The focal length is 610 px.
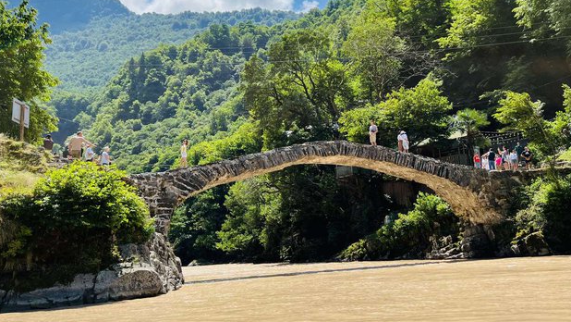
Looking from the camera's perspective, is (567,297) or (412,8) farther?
(412,8)

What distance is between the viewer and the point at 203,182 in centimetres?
1705

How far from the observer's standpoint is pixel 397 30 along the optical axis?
38115 millimetres

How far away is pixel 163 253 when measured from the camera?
1382 centimetres

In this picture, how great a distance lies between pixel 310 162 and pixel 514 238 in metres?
7.43

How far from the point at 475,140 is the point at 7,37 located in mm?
20113

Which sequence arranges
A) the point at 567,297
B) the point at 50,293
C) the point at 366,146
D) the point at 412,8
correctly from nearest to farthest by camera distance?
the point at 567,297 → the point at 50,293 → the point at 366,146 → the point at 412,8

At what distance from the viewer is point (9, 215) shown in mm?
11290

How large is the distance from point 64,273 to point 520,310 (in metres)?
8.29

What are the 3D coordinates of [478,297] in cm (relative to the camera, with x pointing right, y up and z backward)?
(231, -164, -736)

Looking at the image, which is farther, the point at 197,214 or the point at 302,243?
the point at 197,214

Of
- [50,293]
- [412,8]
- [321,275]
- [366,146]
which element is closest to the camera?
[50,293]

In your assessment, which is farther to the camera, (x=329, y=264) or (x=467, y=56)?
(x=467, y=56)

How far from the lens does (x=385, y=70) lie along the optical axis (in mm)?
33671

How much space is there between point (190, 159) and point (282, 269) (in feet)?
143

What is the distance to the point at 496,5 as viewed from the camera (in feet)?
113

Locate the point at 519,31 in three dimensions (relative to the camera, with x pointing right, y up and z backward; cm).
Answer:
(1294, 712, -3364)

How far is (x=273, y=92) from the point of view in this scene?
3473 cm

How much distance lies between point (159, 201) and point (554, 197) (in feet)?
40.1

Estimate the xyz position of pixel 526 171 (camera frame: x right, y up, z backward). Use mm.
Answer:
(8495, -375, -21542)

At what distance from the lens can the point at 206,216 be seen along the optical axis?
4732cm

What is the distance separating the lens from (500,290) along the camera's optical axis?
8.26 m

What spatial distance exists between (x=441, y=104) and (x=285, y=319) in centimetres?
2415
